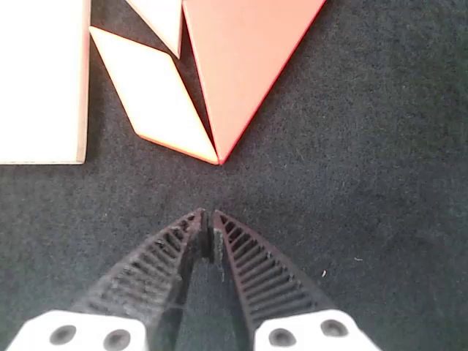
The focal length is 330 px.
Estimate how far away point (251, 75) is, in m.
0.131
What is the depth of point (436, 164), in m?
0.146
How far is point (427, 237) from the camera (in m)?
0.146
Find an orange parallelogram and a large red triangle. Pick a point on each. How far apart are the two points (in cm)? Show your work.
Orange parallelogram: at (153, 102), depth ≈ 12.7 cm
Large red triangle: at (246, 58), depth ≈ 13.2 cm
Offset across the image ≈ 4.0 cm
Depth offset = 13.2 - 12.7 = 0.5 cm
Straight-line distance = √(offset across the image² + depth offset²) = √(4.0² + 0.5²) = 4.0 cm
